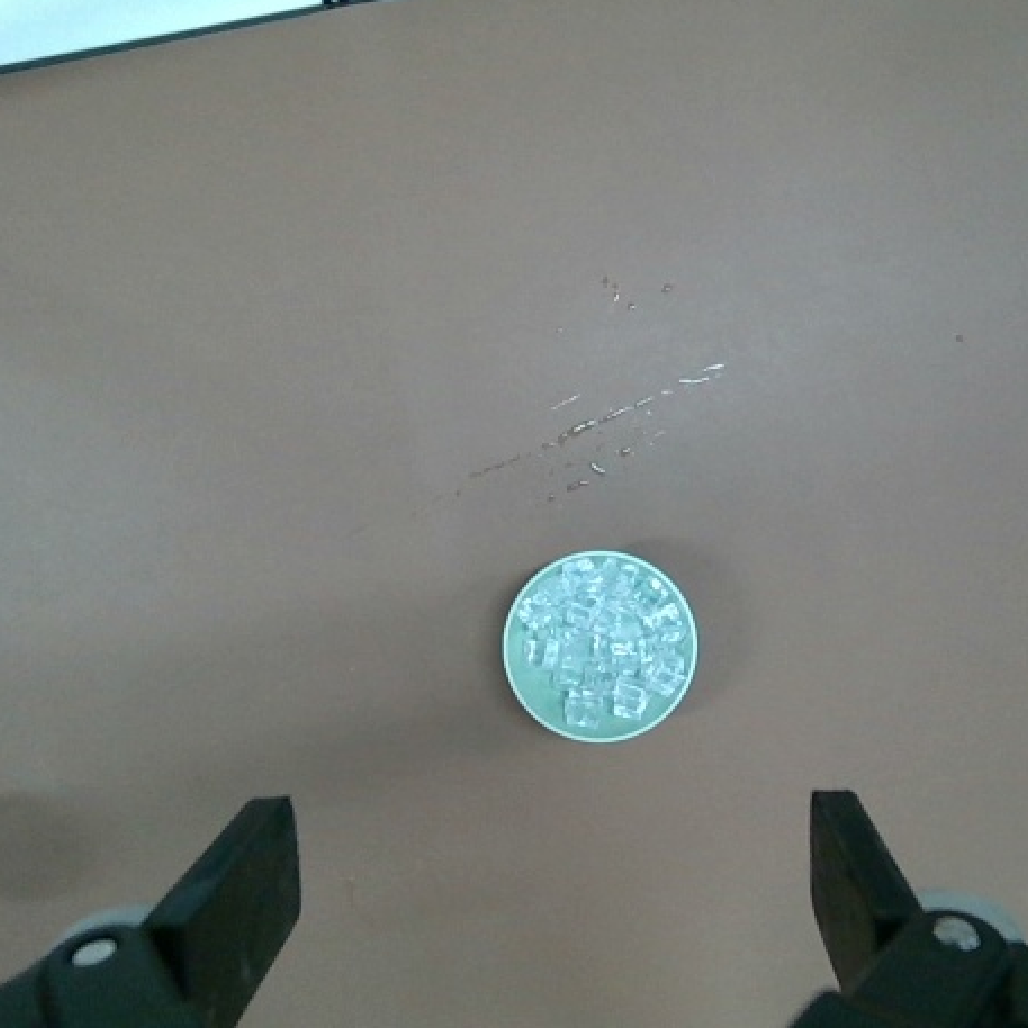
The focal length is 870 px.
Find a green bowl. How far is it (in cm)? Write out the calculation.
Location: (534, 689)
Opposite edges: (505, 645), (698, 645)
Size in pixels = 698 − 505 = 193 px
True size ≈ 13.6 cm
Distance = focal length × true size ÷ size in pixels = 870 × 13.6 ÷ 193 = 61.3 cm
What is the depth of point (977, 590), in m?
0.660
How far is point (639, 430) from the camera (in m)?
0.649
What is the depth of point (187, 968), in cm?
11.2
